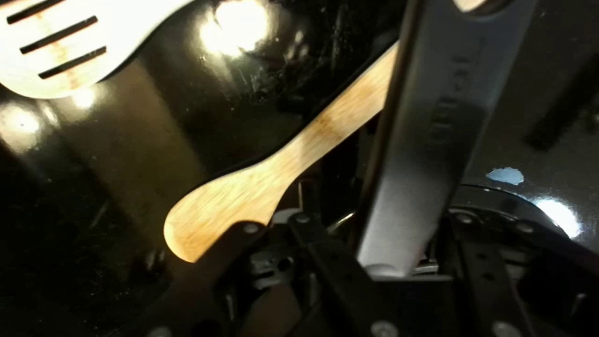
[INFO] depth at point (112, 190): 0.24 m
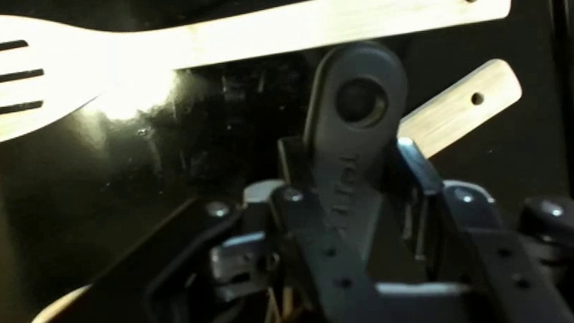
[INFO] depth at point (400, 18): 0.26 m
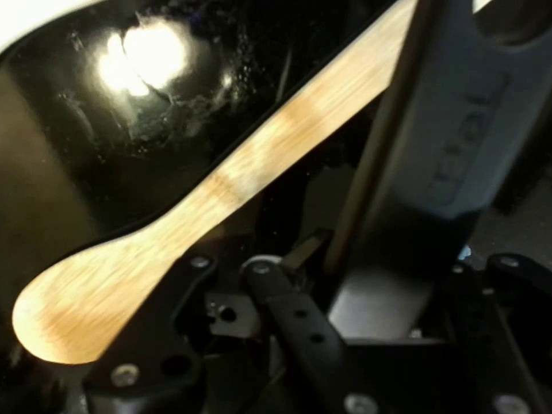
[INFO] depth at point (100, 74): 0.18 m
